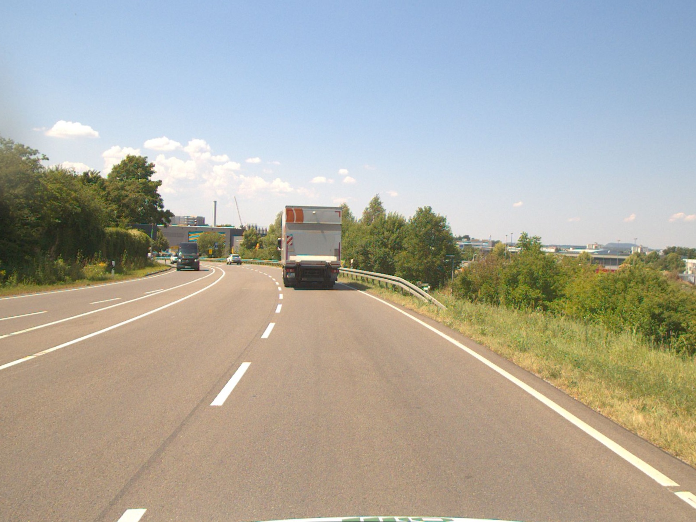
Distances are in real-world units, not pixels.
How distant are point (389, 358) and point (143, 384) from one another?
389 cm

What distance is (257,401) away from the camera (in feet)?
25.0

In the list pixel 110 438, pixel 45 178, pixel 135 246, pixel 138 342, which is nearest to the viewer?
pixel 110 438

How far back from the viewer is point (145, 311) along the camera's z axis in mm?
19377

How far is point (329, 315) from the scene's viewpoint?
62.5 ft

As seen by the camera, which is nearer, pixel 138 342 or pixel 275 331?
pixel 138 342

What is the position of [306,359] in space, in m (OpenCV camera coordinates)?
(-0.63, 1.43, 10.66)

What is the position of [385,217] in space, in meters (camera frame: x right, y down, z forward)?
(4.20, -4.68, 78.84)

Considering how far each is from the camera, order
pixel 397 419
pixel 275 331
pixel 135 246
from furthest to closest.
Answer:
pixel 135 246, pixel 275 331, pixel 397 419

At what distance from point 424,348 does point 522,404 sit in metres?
4.68

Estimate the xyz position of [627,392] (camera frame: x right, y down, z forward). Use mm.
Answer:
(3261, 1459, 8152)

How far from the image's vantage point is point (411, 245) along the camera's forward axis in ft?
233

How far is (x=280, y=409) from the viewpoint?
7.23 m

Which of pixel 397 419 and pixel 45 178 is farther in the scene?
pixel 45 178

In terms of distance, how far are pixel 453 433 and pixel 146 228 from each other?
242ft

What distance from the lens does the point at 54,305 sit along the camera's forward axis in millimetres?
21681

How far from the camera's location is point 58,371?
945cm

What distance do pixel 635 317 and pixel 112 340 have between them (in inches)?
912

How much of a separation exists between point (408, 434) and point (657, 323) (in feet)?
81.8

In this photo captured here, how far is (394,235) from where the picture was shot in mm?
76159

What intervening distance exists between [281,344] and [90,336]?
377 centimetres

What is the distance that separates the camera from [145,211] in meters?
79.8
